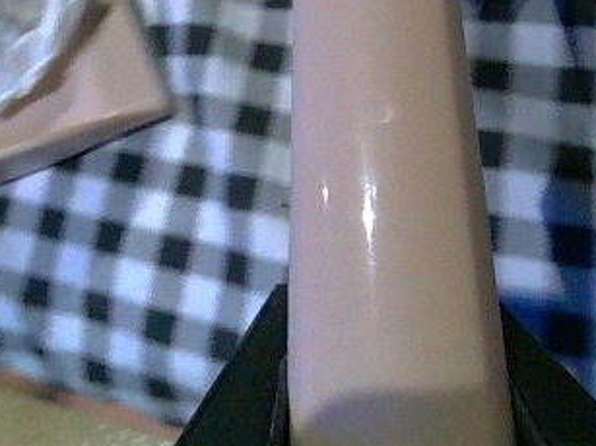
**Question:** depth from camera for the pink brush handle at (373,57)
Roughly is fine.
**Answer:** 9 centimetres

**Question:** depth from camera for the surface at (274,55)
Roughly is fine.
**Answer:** 21 centimetres

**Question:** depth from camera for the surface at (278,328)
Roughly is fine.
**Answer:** 9 centimetres

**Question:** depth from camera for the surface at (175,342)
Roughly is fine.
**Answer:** 20 centimetres

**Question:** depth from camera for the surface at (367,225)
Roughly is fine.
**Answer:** 8 centimetres

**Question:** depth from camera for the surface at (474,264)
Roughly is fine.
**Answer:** 8 centimetres

